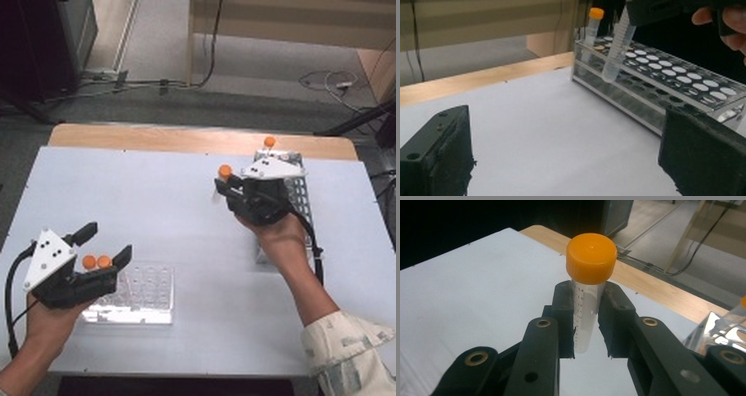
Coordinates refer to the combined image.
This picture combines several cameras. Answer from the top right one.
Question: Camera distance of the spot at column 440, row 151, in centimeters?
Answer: 6.9 centimeters, roughly.

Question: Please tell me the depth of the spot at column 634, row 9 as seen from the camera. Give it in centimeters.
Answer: About 25.4 centimeters.

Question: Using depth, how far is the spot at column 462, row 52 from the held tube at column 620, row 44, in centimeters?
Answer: 232.4 centimeters

